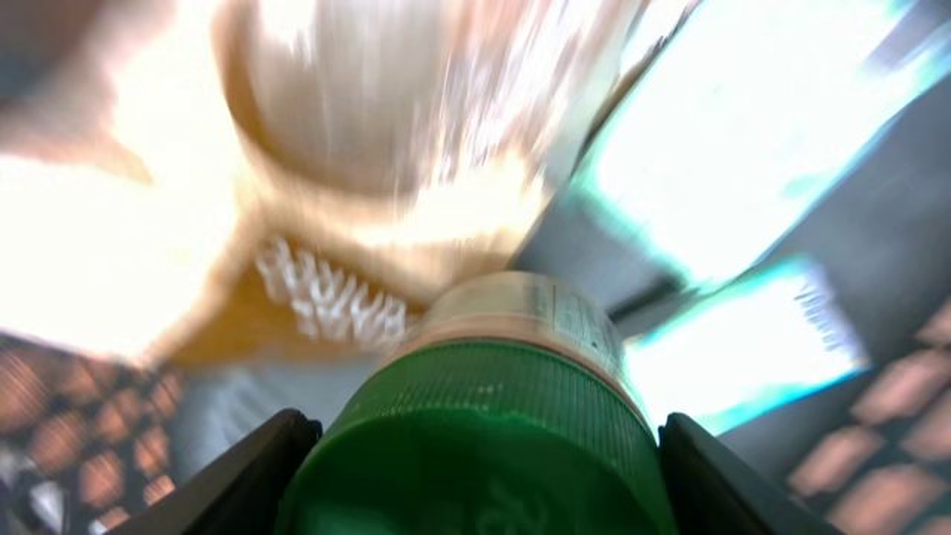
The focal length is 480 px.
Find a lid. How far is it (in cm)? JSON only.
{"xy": [483, 440], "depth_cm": 6.7}
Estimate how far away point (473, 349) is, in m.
0.083
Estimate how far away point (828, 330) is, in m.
0.171
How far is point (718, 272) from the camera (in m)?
0.168
